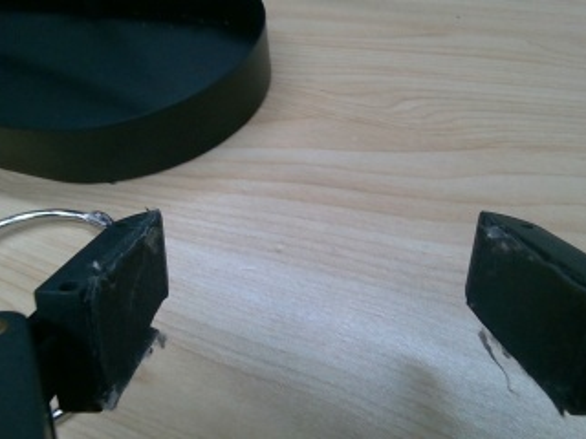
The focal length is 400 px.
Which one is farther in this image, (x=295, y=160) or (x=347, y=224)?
(x=295, y=160)

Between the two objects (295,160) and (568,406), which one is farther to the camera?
(295,160)

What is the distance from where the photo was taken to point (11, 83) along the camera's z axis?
9.27 inches

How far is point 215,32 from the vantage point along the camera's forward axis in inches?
9.94

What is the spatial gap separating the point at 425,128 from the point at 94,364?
0.169 metres

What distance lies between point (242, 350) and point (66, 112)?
171 millimetres

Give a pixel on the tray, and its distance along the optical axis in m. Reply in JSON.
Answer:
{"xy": [123, 156], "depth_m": 0.165}

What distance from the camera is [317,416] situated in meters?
0.114

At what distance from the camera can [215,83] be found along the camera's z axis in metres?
0.165

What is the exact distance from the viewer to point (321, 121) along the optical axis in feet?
0.639

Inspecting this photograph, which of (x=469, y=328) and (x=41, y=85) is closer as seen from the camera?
(x=469, y=328)

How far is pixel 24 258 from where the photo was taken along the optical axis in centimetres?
15.3

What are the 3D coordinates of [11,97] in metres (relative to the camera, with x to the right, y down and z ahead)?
(-0.163, -0.071, 0.225)

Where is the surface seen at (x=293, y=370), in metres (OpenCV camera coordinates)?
(0.000, 0.046, 0.122)

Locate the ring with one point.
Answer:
(6, 227)

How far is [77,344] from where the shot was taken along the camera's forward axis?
6.4cm

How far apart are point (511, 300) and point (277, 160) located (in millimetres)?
119

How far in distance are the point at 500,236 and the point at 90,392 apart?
0.085 meters

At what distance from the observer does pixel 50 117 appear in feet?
0.694
